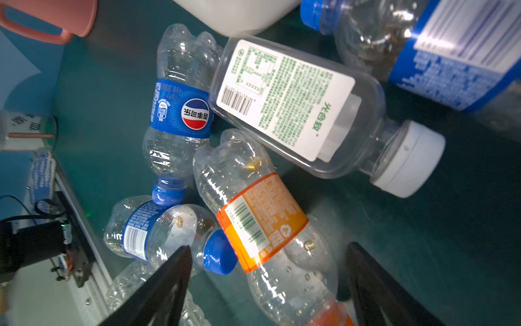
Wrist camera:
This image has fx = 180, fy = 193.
Euclidean distance to the gripper's fingertips: which is larger, that of the blue-labelled bottle at x=180, y=110 or that of the orange-labelled bottle at x=262, y=220? Name the object. blue-labelled bottle
Moving the white-labelled bottle at x=296, y=107 horizontally to reach the blue-labelled bottle at x=180, y=110: right or left? left
Direction in the image for moving the white-labelled bottle at x=296, y=107 to the orange-labelled bottle at x=262, y=220? Answer up or down. down
